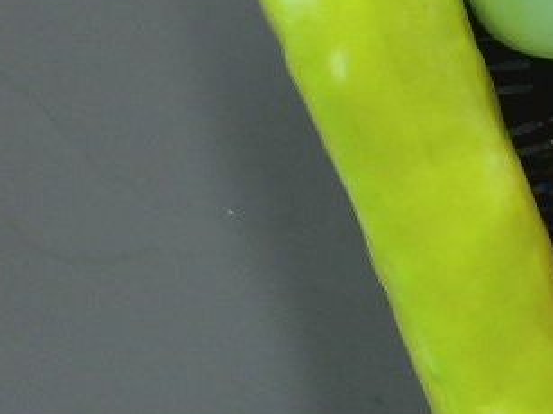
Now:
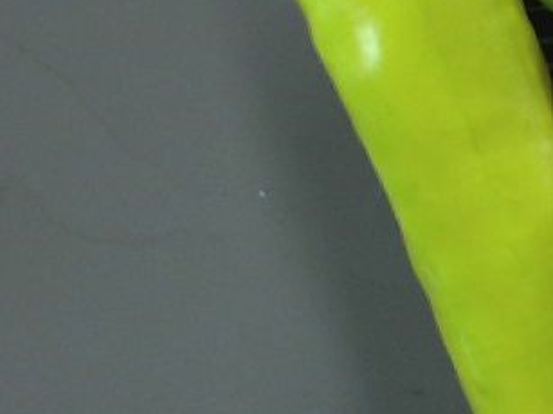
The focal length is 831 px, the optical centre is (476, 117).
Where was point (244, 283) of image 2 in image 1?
[211, 301]
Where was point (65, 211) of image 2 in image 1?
[36, 236]
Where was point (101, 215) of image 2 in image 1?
[72, 238]
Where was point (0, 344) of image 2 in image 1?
out of view
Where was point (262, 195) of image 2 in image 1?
[228, 215]
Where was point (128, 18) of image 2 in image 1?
[101, 51]
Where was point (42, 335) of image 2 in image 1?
[11, 358]
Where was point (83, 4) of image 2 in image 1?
[58, 38]
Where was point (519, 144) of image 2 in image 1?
[466, 157]
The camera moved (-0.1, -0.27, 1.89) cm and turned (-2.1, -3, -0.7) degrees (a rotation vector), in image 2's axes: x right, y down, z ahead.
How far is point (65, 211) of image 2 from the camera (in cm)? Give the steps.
Same point in image 1: (36, 236)
Lens distortion: small
Corrected for the turn = (36, 236) rotated by (2.1, 3, 0.7) degrees = (91, 197)
Parallax in x = 91 − 65 = 26 px
Pixels from centre = 91 − 476 = -385 px
Depth = (focal length × move right − pixels from centre × move ahead) / parallax = (831 × (-0.1) − (-385) × 1.89) / 26 = (-83.1 − (-727.65)) / 26 = 644.55 / 26 = 24.8 cm
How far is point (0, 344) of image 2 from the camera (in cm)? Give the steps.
Same point in image 1: out of view, so can't triangulate
Depth by eye ≈ 28.3 cm
